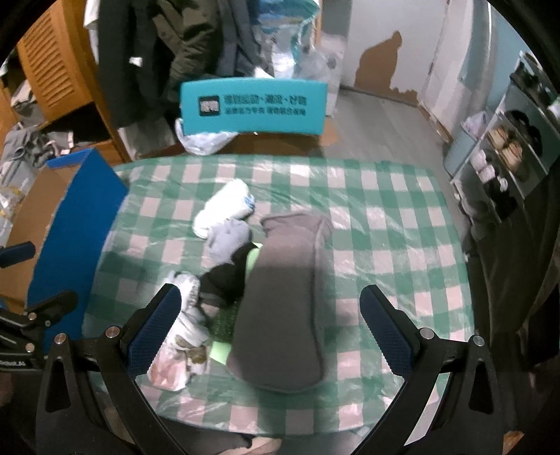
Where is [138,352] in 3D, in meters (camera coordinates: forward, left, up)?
(0.058, 0.049, -0.046)

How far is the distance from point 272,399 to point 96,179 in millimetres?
370

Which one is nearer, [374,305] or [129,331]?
[129,331]

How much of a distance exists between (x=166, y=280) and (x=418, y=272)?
13.72 inches

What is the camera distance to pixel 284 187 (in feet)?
1.075

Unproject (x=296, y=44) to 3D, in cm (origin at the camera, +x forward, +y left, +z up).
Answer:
(35.6, -5.7, 40.9)

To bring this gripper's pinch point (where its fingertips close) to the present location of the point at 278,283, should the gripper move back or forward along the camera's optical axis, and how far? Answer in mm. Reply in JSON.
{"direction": "forward", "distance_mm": 83}

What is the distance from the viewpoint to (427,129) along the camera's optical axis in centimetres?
109.9

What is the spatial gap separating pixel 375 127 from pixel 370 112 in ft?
0.607

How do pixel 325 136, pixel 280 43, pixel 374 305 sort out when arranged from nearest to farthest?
pixel 374 305, pixel 280 43, pixel 325 136

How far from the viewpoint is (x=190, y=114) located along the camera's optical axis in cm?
44.1

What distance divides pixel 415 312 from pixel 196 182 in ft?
1.266

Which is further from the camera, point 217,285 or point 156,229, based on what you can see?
point 156,229

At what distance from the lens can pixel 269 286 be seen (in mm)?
212

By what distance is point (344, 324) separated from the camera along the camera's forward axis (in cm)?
23.7

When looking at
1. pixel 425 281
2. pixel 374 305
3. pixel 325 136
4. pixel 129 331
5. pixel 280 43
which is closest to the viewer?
pixel 129 331

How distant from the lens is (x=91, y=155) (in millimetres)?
216

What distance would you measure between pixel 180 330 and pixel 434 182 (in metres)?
0.464

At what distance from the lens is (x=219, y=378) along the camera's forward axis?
19.5 centimetres

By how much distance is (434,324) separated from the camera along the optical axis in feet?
0.705

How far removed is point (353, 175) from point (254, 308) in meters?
0.257

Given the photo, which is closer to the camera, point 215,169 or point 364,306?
point 364,306

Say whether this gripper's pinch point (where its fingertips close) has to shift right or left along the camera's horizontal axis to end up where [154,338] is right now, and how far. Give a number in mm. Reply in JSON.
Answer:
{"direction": "left", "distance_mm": 50}

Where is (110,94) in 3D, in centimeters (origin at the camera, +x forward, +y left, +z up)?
(40.2, 46.5, 38.1)

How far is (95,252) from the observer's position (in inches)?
9.69

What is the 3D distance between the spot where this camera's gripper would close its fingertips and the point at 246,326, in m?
0.101

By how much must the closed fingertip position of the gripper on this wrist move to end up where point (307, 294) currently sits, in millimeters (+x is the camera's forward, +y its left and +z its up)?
(89, -37, -35)
